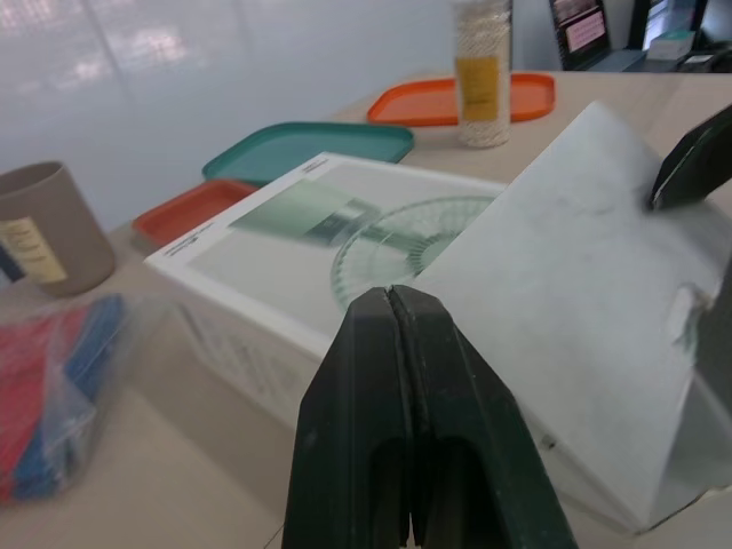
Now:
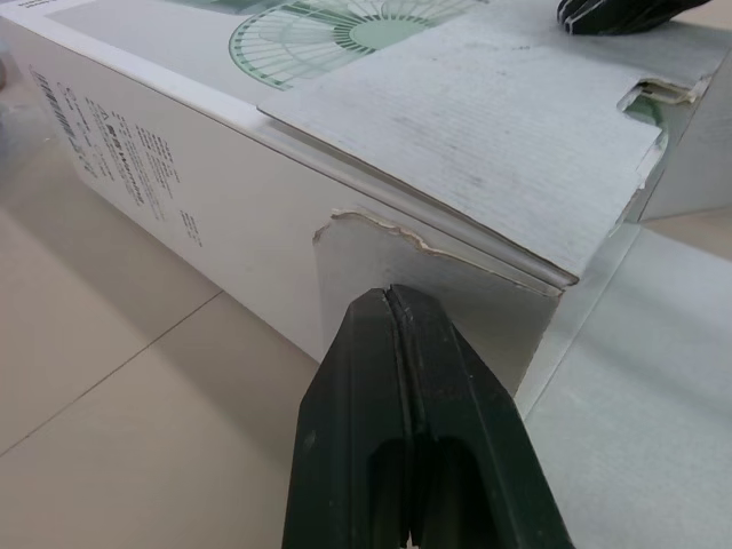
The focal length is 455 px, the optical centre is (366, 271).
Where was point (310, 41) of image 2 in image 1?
[394, 274]
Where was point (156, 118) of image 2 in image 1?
[289, 358]
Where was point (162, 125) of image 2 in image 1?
[295, 363]
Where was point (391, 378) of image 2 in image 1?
on the gripper
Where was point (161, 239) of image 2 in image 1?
[276, 421]
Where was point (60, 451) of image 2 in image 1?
out of view
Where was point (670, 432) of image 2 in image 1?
out of view
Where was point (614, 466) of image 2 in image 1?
out of view
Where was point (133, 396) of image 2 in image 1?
out of view
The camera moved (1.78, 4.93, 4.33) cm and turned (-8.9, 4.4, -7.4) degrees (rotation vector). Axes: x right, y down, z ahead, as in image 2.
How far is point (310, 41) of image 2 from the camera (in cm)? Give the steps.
Match in image 1: (394, 274)
Lens distortion: small
Without the rotation = (394, 274) rotated by (8.9, -4.4, 7.4) degrees = (363, 204)
Disparity in y = 204 - 41 = 163 px
Pixels from centre = 204 - 271 = -67 px
Depth = (focal length * move down - pixels from centre * move ahead) / disparity = (455 * 4.93 - (-67) * 4.33) / 163 = (2243.15 - (-290.11)) / 163 = 2533.26 / 163 = 15.5 cm
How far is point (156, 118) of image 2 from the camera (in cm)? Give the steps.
Match in image 1: (289, 358)
Lens distortion: small
Without the rotation = (289, 358) rotated by (8.9, -4.4, 7.4) degrees = (248, 274)
Disparity in y = 274 - 118 = 156 px
Pixels from centre = 274 - 271 = 3 px
Depth = (focal length * move down - pixels from centre * move ahead) / disparity = (455 * 4.93 - 3 * 4.33) / 156 = (2243.15 - 12.99) / 156 = 2230.16 / 156 = 14.3 cm
